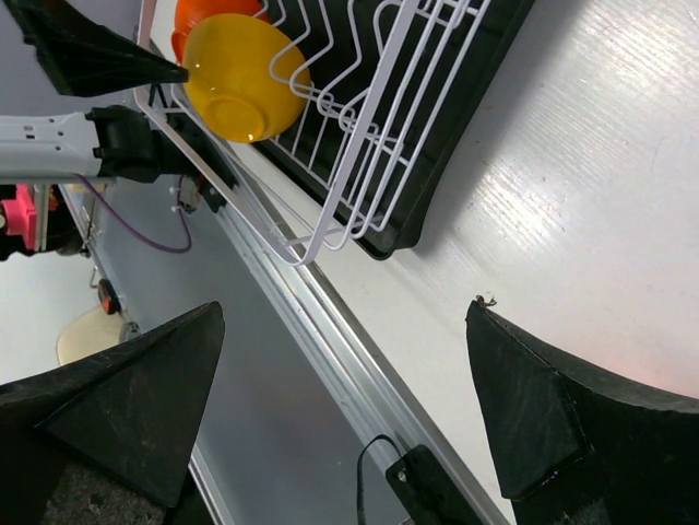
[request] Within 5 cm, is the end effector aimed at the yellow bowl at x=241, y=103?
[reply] nope
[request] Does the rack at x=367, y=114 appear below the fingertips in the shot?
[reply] nope
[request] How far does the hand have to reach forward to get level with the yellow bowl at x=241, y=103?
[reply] 227 mm
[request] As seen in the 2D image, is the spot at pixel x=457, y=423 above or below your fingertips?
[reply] below
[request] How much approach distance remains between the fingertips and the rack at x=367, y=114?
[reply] 135 mm
